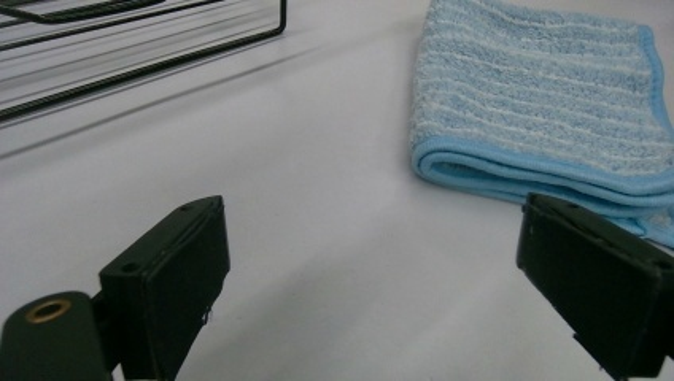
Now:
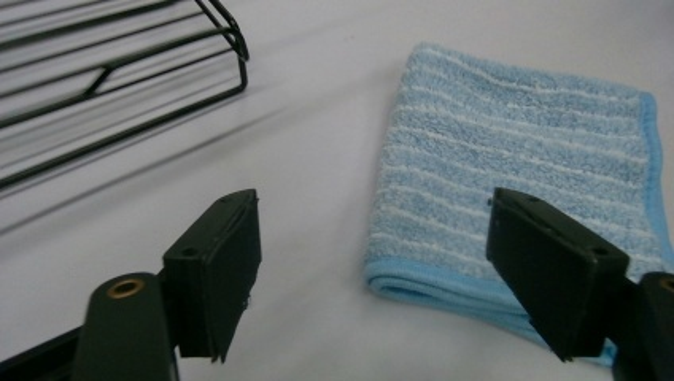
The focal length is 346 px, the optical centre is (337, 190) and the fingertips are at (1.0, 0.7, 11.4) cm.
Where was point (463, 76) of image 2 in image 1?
[481, 14]
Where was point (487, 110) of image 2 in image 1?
[503, 43]
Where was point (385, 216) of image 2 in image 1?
[428, 110]
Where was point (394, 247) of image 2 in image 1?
[440, 130]
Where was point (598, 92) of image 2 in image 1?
[601, 25]
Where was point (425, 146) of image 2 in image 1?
[454, 65]
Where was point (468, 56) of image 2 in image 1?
out of view
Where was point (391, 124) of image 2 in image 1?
[421, 52]
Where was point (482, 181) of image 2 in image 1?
[507, 91]
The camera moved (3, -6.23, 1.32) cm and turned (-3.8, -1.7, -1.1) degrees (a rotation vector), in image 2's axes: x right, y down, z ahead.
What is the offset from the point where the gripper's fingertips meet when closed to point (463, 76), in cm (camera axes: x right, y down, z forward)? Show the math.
Same point in image 1: (481, 14)
Lens distortion: small
With the camera's turn undone = (481, 14) rotated by (3.8, 1.7, 1.1) degrees = (503, -15)
Shift in y = -15 - 76 = -91 px
Pixels from centre = -15 - 190 = -205 px
Depth = (focal length * move down - pixels from centre * move ahead) / shift = (346 * (-6.23) - (-205) * 1.32) / (-91) = (-2155.58 - (-270.6)) / (-91) = -1884.98 / (-91) = 20.7 cm
Right of the camera = (x - centre x) * depth / focal length = (463 - 337) * 20.7 / 346 = 7.5 cm
Down from the camera = (y - centre y) * depth / focal length = (76 - 190) * 20.7 / 346 = -6.8 cm
Offset = (right, down, depth) - fingertips = (7.5, -6.8, 20.7) - (1.0, 0.7, 11.4) = (6.5, -7.5, 9.3) cm
Would closing now pinch that exact spot? no
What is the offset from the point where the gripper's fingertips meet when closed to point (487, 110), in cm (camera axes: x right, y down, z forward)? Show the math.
Same point in image 1: (503, 43)
Lens distortion: small
With the camera's turn undone = (503, 43) rotated by (3.8, 1.7, 1.1) degrees = (524, 16)
Shift in y = 16 - 110 = -94 px
Pixels from centre = 16 - 190 = -174 px
Depth = (focal length * move down - pixels from centre * move ahead) / shift = (346 * (-6.23) - (-174) * 1.32) / (-94) = (-2155.58 - (-229.68)) / (-94) = -1925.9 / (-94) = 20.5 cm
Right of the camera = (x - centre x) * depth / focal length = (487 - 337) * 20.5 / 346 = 8.9 cm
Down from the camera = (y - centre y) * depth / focal length = (110 - 190) * 20.5 / 346 = -4.7 cm
Offset = (right, down, depth) - fingertips = (8.9, -4.7, 20.5) - (1.0, 0.7, 11.4) = (7.9, -5.4, 9.1) cm
Would closing now pinch that exact spot? no
